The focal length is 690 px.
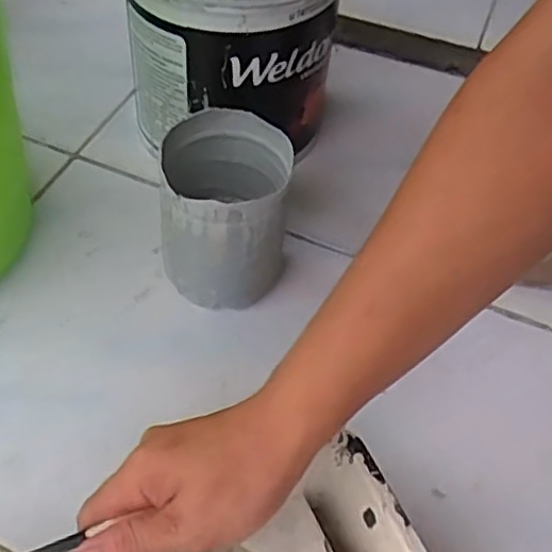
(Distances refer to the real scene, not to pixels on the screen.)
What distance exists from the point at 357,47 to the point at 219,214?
0.392 metres

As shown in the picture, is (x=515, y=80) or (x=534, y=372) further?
(x=534, y=372)

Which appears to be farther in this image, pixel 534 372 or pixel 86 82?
pixel 86 82

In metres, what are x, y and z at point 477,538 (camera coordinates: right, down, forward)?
(0.118, 0.154, 0.439)

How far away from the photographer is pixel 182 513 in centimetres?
32.8

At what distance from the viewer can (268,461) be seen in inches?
12.98

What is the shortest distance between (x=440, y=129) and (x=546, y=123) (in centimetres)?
4.8

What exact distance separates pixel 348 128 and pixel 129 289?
0.893 feet

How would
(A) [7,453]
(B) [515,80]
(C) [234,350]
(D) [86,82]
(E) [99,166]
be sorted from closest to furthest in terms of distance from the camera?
(B) [515,80] < (A) [7,453] < (C) [234,350] < (E) [99,166] < (D) [86,82]

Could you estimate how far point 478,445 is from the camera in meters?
0.472

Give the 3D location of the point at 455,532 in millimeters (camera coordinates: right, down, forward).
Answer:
(106, 152, 440)

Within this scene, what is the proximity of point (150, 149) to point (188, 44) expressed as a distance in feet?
0.435

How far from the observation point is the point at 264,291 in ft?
1.709

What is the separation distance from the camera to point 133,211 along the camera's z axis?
0.579m

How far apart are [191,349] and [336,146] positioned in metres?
0.253

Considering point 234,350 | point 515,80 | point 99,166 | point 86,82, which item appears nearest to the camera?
point 515,80

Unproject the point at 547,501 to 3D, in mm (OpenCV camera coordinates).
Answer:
(167, 138, 458)

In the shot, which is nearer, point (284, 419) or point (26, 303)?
point (284, 419)

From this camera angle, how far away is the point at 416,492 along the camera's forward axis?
1.473 feet

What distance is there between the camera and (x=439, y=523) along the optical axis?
441 mm

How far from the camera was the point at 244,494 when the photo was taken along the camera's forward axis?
1.074 ft

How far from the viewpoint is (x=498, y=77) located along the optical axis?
321 mm

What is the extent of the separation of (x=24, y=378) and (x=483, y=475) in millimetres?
307
